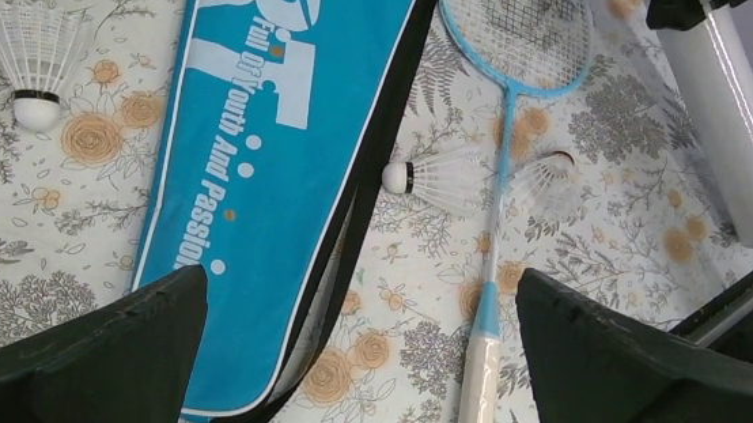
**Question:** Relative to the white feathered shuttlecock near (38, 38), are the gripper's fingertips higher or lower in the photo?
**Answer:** lower

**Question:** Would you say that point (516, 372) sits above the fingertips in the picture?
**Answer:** no

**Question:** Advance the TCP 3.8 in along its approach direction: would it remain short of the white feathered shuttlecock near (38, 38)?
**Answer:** yes

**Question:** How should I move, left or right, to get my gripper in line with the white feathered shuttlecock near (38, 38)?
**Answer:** left

